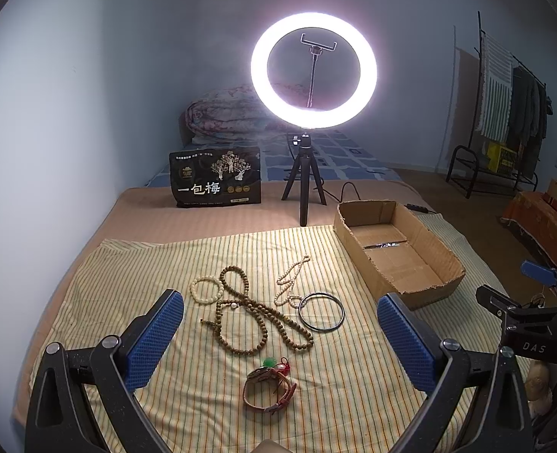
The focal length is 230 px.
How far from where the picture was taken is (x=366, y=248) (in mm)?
454

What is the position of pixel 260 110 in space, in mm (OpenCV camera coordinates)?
(-93, -621, 1147)

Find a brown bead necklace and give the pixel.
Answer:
[262, 321]

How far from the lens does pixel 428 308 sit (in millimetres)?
326

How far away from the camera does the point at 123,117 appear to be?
589 millimetres

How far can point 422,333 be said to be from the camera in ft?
0.228

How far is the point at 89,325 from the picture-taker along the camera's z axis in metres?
0.274

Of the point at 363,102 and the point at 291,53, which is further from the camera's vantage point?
the point at 291,53

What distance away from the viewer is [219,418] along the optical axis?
0.201 meters

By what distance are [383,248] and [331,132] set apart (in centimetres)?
131.9

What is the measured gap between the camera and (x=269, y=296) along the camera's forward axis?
0.364 metres

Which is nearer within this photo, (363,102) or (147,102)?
(363,102)

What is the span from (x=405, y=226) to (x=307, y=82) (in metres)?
1.425

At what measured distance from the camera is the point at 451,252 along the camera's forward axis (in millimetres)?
349

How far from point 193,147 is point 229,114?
26.3 centimetres

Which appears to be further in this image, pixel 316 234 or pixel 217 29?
pixel 217 29

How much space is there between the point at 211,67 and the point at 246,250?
1.463 metres

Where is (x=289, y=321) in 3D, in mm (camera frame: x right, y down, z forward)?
(16, 137, 319)
